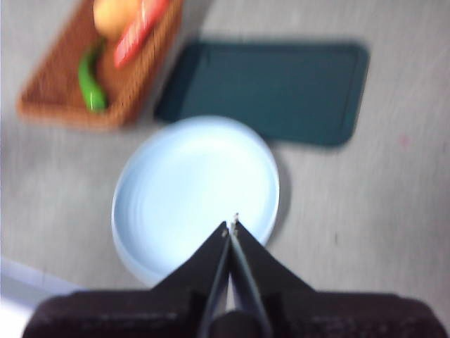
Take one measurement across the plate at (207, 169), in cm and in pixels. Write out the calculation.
Actual span ≈ 20.6 cm
Opposite edges: (112, 223), (275, 162)
Span in the image = √((275 − 112)² + (223 − 162)²) = 174 px
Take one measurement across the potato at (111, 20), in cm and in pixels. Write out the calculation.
Actual span ≈ 6.4 cm
Opposite edges: (94, 20), (132, 20)
Span in the image = 132 − 94 = 38 px
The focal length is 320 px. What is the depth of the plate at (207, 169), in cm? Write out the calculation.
Depth = focal length × actual span / span in the image = 320 × 20.6 / 174 = 37.9 cm
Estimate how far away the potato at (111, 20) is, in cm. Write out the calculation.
Depth = focal length × actual span / span in the image = 320 × 6.4 / 38 = 53.9 cm
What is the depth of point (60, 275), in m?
0.39
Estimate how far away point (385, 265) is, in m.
0.30
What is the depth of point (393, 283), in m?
0.29
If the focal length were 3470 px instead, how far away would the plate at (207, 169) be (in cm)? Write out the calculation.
Depth = focal length × actual span / span in the image = 3470 × 20.6 / 174 = 410.8 cm
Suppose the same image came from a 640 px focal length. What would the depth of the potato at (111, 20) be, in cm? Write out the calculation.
Depth = focal length × actual span / span in the image = 640 × 6.4 / 38 = 107.8 cm
